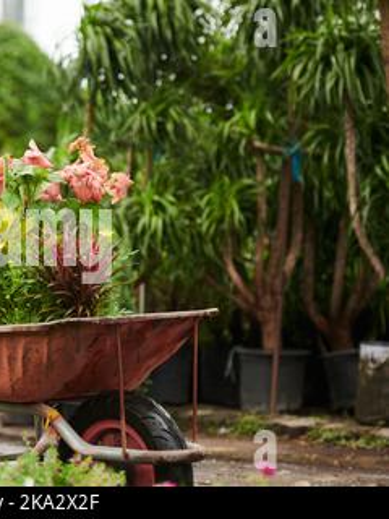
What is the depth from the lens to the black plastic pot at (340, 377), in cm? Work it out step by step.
Opposite edges: (341, 350), (350, 412)
Physical size across the view ≈ 32.9 cm
Apparent size = √((350 − 341)² + (412 − 350)²) = 63 px
Focal length ≈ 2470 px
Depth = focal length × physical size / apparent size = 2470 × 32.9 / 63 = 1289.9 cm
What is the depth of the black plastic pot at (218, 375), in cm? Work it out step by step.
Opposite edges: (218, 343), (218, 406)
Physical size across the view ≈ 35.6 cm
Apparent size = 406 − 343 = 63 px
Depth = focal length × physical size / apparent size = 2470 × 35.6 / 63 = 1395.7 cm
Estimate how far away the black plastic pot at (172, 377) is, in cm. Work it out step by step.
Opposite edges: (184, 344), (184, 404)
Physical size across the view ≈ 33.8 cm
Apparent size = 404 − 344 = 60 px
Depth = focal length × physical size / apparent size = 2470 × 33.8 / 60 = 1391.4 cm
